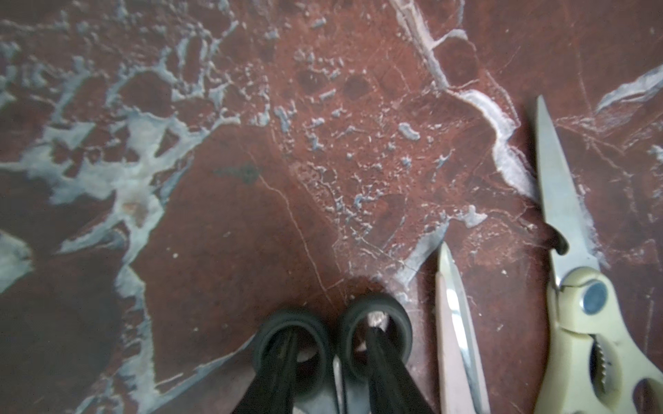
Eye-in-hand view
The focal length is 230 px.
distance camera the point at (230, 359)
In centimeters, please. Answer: 9.6 cm from the camera.
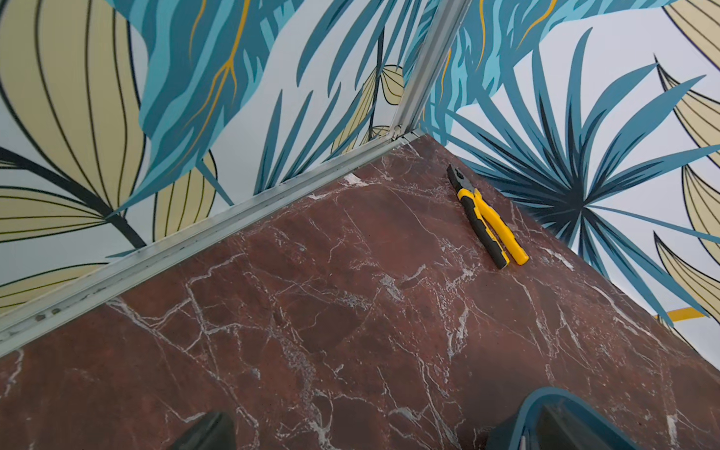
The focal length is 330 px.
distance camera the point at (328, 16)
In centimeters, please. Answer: 34.1 cm from the camera.
